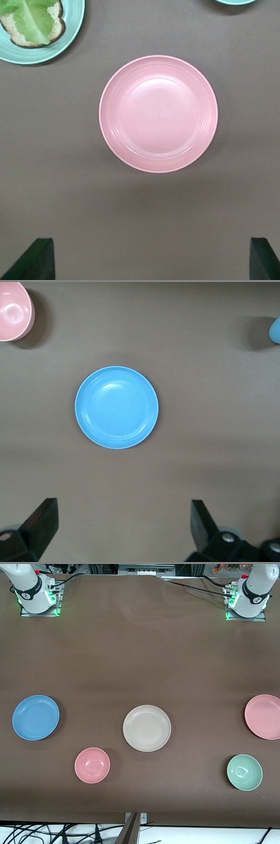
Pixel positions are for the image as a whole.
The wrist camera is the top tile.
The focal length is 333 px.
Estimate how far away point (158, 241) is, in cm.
60.8
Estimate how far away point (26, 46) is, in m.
0.541
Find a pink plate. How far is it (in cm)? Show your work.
Pixel: (159, 114)
Edges: (99, 114), (217, 114)
Size in pixels = 217 − 99 = 118 px
Physical size ≈ 19.9 cm
Distance = focal length × physical size ÷ size in pixels = 333 × 19.9 ÷ 118 = 56.2 cm
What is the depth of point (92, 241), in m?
0.606
